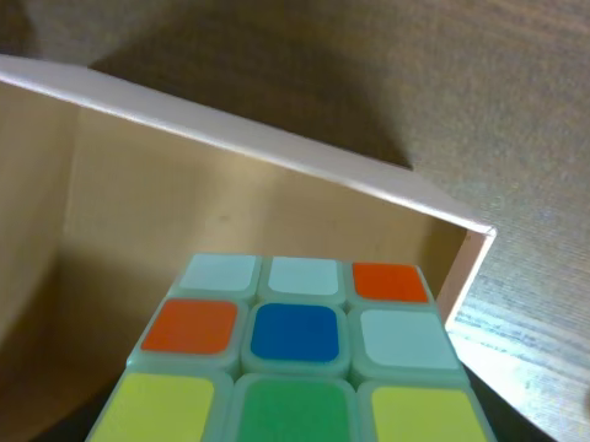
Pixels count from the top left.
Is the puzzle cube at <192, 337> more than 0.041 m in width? no
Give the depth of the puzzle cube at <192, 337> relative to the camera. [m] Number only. 0.071
